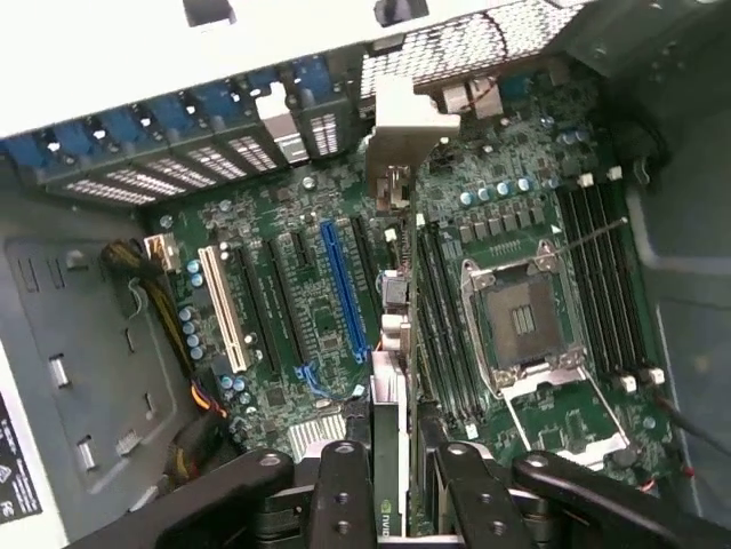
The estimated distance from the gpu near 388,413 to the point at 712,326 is 9.4 inches.
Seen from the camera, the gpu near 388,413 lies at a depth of 5.5 inches.
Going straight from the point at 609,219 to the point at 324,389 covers 9.1 inches.
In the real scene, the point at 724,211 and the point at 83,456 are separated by 13.3 inches, point to point.
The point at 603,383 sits 12.5 inches from the camera.
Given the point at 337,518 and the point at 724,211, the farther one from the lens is the point at 724,211.
